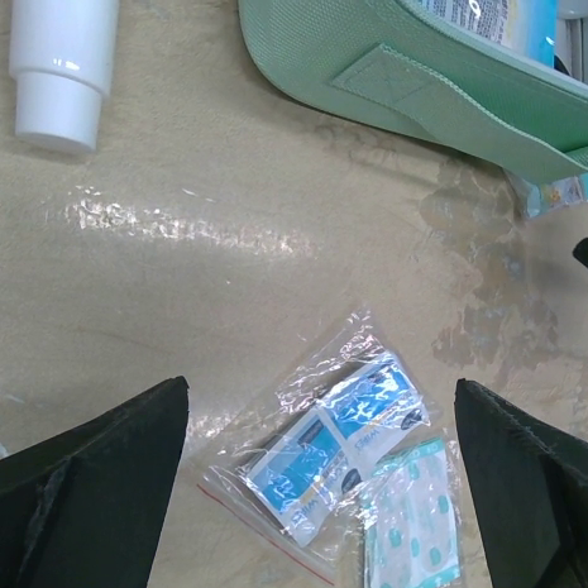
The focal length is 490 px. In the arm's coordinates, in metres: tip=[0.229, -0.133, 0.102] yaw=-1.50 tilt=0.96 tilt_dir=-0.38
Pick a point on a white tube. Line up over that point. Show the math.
White tube: pixel (62, 38)
Spot straight below the gripper: (217, 358)
Error right in the picture: about -0.064 m
Error up in the picture: about 0.113 m
Picture right, in the arm's axes = (cos(yaw), sin(yaw)) = (cos(-1.50), sin(-1.50)) = (0.071, -0.997)
Picture up, in the arm's axes = (-sin(yaw), cos(yaw)) = (0.997, 0.071)
Move = error right * picture right + error up * picture up = -0.064 * (0.071, -0.997) + 0.113 * (0.997, 0.071) = (0.108, 0.072) m
Goal = tip + move = (0.229, -0.133) + (0.108, 0.072) = (0.337, -0.061) m
Length of the move = sqrt(0.108^2 + 0.072^2) = 0.130 m
Lined up already (within 0.02 m)? 0.130 >= 0.02, so no
